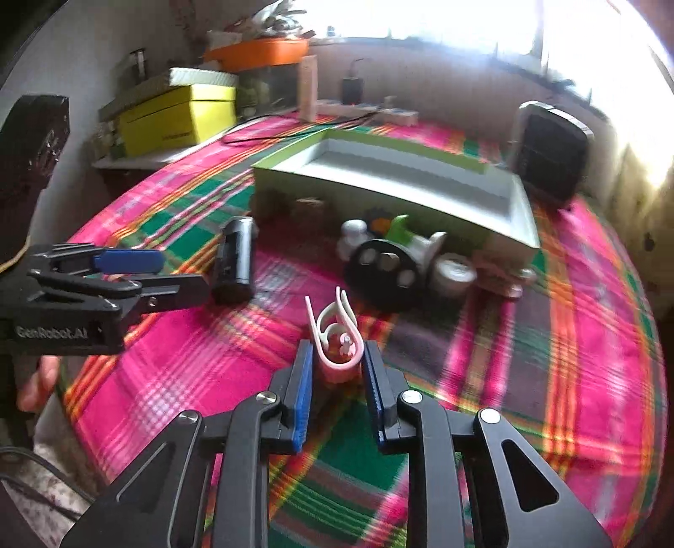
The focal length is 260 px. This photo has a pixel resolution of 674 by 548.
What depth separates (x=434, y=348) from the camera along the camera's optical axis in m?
0.133

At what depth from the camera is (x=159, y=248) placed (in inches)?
7.64

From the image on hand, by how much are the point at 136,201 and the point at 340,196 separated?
28.7 cm

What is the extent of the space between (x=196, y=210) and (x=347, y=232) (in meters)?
0.172

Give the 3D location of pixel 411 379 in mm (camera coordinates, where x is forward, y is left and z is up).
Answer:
(122, -39, -49)

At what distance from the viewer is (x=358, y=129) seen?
406 mm

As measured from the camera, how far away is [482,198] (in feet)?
0.794

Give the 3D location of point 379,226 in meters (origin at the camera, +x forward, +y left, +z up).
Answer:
(0.176, -0.031, 0.039)

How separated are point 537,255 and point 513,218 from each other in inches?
1.77

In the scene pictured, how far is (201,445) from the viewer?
0.059m

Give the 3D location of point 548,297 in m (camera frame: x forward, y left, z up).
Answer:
(0.154, -0.169, -0.012)

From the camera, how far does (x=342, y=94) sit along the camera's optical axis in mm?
477

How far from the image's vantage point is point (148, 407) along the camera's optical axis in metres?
0.104

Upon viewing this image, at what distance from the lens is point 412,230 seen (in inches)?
7.15

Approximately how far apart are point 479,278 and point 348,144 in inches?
9.62

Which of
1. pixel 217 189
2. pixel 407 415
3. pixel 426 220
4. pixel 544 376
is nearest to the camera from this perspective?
pixel 407 415

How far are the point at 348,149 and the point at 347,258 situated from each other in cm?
21.1

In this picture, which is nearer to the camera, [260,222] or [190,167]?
[260,222]

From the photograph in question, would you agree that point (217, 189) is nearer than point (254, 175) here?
No

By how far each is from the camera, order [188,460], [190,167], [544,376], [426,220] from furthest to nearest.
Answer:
[190,167], [426,220], [544,376], [188,460]

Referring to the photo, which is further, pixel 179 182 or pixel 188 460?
pixel 179 182

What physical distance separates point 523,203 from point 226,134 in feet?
1.650

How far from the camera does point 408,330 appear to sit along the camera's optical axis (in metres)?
0.141
